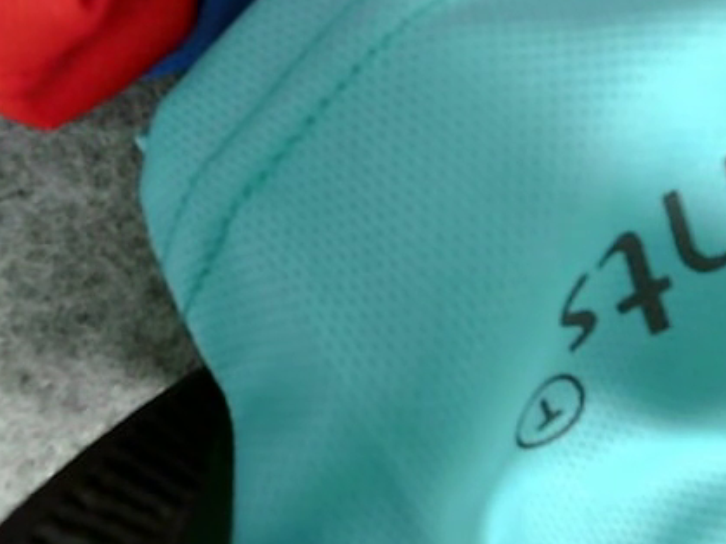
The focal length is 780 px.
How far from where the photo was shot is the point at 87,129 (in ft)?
0.35

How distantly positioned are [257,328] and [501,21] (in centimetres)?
4.6

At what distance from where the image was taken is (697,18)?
0.09 m

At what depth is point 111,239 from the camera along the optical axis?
111mm

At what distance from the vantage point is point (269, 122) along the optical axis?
91mm

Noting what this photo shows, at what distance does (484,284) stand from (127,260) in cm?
5.3

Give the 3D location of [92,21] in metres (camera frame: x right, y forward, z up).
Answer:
(-0.029, 0.081, 0.027)

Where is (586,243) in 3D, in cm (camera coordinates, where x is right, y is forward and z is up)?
(2.6, 9.4, 0.3)

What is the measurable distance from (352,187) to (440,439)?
31 millimetres

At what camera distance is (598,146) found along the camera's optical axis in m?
0.09

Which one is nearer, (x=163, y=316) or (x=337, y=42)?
(x=337, y=42)

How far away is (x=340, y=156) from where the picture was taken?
0.295ft

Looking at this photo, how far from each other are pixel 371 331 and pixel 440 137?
0.077ft

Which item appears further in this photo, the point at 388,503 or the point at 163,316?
the point at 163,316

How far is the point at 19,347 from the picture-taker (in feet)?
0.36

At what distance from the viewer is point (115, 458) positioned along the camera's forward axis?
95 mm

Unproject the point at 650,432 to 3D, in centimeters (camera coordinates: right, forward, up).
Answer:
(3.4, 9.8, -1.9)

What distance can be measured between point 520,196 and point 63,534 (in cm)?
6.3

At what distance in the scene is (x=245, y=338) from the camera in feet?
0.32

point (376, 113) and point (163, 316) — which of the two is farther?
point (163, 316)
